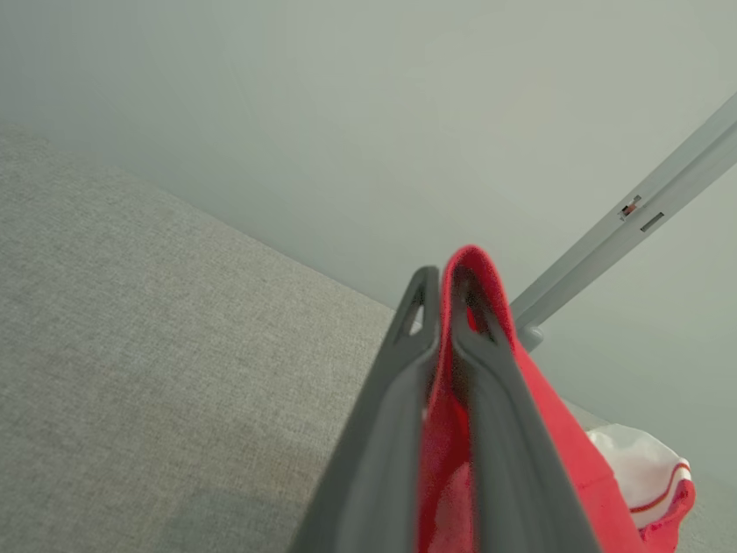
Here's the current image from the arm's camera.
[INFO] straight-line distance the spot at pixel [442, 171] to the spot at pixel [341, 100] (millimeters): 147
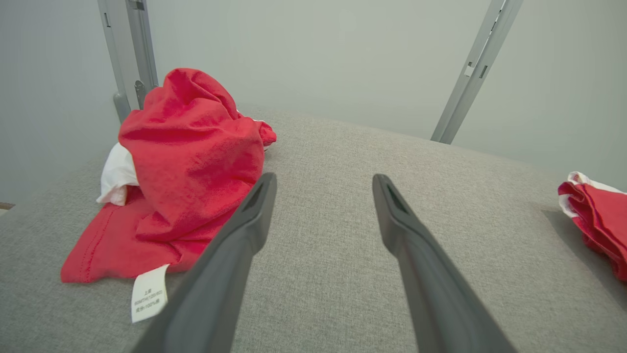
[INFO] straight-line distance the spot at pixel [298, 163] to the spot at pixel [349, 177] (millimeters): 70
